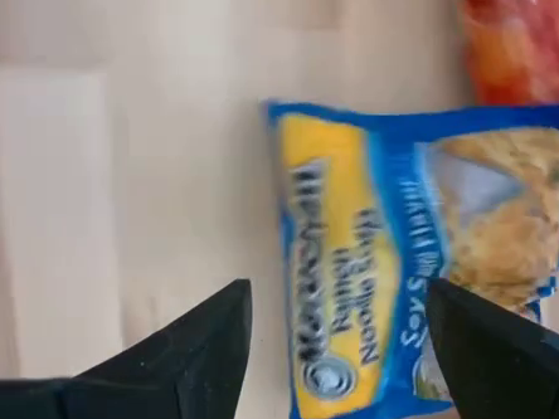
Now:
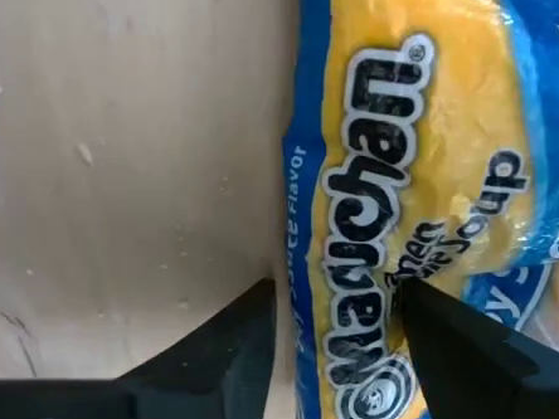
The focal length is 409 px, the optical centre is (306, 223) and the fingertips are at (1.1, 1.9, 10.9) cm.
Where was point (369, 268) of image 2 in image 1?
[316, 283]
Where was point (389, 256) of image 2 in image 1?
[325, 274]
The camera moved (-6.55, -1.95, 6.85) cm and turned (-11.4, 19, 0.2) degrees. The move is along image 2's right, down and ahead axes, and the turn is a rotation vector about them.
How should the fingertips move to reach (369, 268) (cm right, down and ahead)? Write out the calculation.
Same point in image 1: (316, 283)
Lens distortion: small
Without the rotation = (316, 283) rotated by (11.4, -19, -0.2) degrees = (176, 202)
Disparity in x = 176 - 369 = -193 px
Pixels from centre = 176 - 306 = -130 px
Depth = (focal length · move right - pixels from centre · move ahead) / disparity = (409 · (-6.55) - (-130) · 6.85) / (-193) = (-2678.95 - (-890.5)) / (-193) = -1788.45 / (-193) = 9.3 cm
Right of the camera = (x - centre x) · depth / focal length = (369 - 306) · 9.3 / 409 = 1.4 cm
Down from the camera = (y - centre y) · depth / focal length = (268 - 223) · 9.3 / 409 = 1.0 cm
Offset = (right, down, depth) - fingertips = (1.4, 1.0, 9.3) - (1.1, 1.9, 10.9) = (0.3, -0.9, -1.6) cm
Would the fingertips close on that exact spot? maybe
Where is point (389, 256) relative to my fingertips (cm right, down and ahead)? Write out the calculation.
Same point in image 1: (325, 274)
Lens distortion: small
Without the rotation = (325, 274) rotated by (11.4, -19, -0.2) degrees = (186, 192)
Disparity in x = 186 - 389 = -203 px
Pixels from centre = 186 - 306 = -120 px
Depth = (focal length · move right - pixels from centre · move ahead) / disparity = (409 · (-6.55) - (-120) · 6.85) / (-203) = (-2678.95 - (-822)) / (-203) = -1856.95 / (-203) = 9.1 cm
Right of the camera = (x - centre x) · depth / focal length = (389 - 306) · 9.1 / 409 = 1.8 cm
Down from the camera = (y - centre y) · depth / focal length = (256 - 223) · 9.1 / 409 = 0.7 cm
Offset = (right, down, depth) - fingertips = (1.8, 0.7, 9.1) - (1.1, 1.9, 10.9) = (0.7, -1.2, -1.8) cm
Would the fingertips close on that exact spot? maybe
